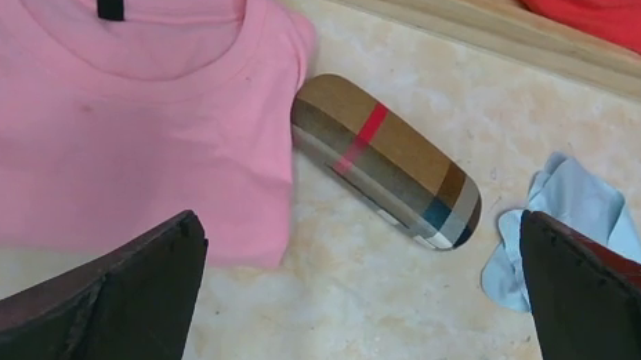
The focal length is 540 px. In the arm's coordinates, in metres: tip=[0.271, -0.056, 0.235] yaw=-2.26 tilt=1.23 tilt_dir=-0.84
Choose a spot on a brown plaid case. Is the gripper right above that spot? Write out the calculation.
Brown plaid case: pixel (347, 131)
Spot straight below the gripper: (238, 292)
Gap right in the image: about 0.058 m
Gap up in the image: about 0.103 m
Image right, in the arm's axes = (cos(yaw), sin(yaw)) = (cos(-2.26), sin(-2.26)) = (-0.636, -0.772)
Image up, in the arm's axes = (-sin(yaw), cos(yaw)) = (0.772, -0.636)
Move = gap right * image right + gap up * image up = 0.058 * (-0.636, -0.772) + 0.103 * (0.772, -0.636) = (0.043, -0.110) m
New position = tip + move = (0.271, -0.056) + (0.043, -0.110) = (0.314, -0.166) m
Length of the move = sqrt(0.043^2 + (-0.110)^2) = 0.118 m
Lined up (within 0.02 m)? 0.118 >= 0.02, so no
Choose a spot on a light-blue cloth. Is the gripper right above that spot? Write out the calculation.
Light-blue cloth: pixel (578, 197)
Spot straight below the gripper: (238, 292)
Gap right in the image: about 0.275 m
Gap up in the image: about 0.085 m
Image right, in the arm's axes = (cos(yaw), sin(yaw)) = (cos(-2.26), sin(-2.26)) = (-0.636, -0.772)
Image up, in the arm's axes = (-sin(yaw), cos(yaw)) = (0.772, -0.636)
Move = gap right * image right + gap up * image up = 0.275 * (-0.636, -0.772) + 0.085 * (0.772, -0.636) = (-0.109, -0.266) m
New position = tip + move = (0.271, -0.056) + (-0.109, -0.266) = (0.162, -0.322) m
Length of the move = sqrt((-0.109)^2 + (-0.266)^2) = 0.287 m
Lined up (within 0.02 m)? 0.287 >= 0.02, so no
